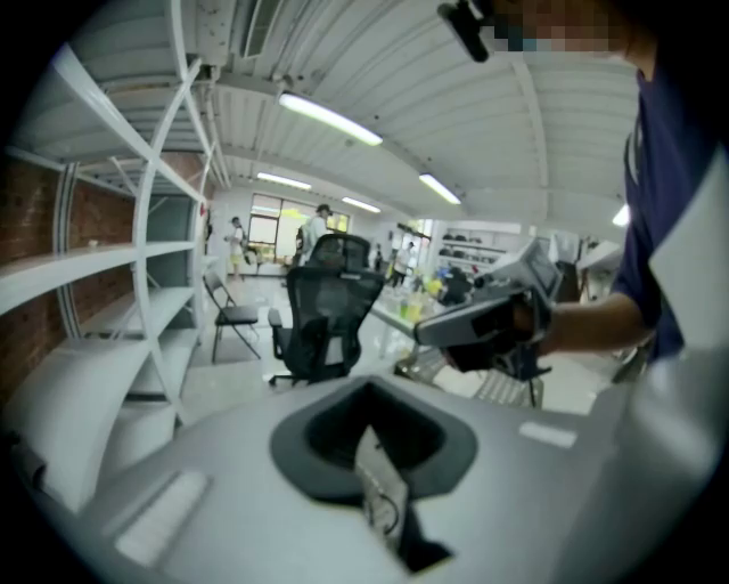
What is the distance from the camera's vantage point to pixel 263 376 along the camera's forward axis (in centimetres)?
123.7

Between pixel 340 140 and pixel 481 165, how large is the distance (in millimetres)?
2273

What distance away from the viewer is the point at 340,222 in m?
5.003

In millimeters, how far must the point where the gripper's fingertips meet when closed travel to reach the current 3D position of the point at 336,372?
955

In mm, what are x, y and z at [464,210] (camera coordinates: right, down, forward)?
(2398, -2015, 3646)

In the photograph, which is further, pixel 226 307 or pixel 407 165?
pixel 407 165

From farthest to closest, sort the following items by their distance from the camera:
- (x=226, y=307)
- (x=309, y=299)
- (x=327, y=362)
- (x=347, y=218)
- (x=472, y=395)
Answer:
(x=347, y=218), (x=226, y=307), (x=327, y=362), (x=309, y=299), (x=472, y=395)

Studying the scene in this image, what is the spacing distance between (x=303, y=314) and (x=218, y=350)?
4.524ft

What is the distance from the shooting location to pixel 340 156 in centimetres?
268.0

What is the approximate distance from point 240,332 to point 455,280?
4.117m

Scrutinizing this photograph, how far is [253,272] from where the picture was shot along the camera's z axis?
181.86 inches

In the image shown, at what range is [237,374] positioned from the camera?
116.4 cm

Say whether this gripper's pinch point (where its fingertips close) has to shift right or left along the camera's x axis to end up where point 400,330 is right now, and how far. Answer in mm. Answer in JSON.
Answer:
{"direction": "right", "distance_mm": 189}

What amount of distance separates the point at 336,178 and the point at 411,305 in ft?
12.419

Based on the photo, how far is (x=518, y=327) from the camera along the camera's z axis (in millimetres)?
149

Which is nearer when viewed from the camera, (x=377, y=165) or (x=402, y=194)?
(x=377, y=165)

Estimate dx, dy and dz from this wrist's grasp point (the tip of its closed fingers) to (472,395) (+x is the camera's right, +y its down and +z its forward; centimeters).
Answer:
(39.9, 34.3, 43.2)

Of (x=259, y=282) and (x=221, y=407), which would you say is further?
(x=259, y=282)

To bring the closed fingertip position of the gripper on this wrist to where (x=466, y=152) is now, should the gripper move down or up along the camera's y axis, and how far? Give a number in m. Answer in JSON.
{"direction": "up", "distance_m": 2.083}

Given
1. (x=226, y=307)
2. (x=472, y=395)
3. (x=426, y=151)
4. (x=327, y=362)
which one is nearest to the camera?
(x=472, y=395)

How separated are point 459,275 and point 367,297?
3.500 m

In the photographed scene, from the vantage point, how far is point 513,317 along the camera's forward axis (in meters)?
0.150

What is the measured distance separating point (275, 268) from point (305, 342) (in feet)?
15.992

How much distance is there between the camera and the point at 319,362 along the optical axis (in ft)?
2.833

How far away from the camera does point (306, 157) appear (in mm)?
2782

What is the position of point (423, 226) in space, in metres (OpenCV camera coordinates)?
(1.736, -2.022, 4.914)

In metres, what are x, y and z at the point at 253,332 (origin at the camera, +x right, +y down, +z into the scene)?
(-1.379, 0.489, 1.853)
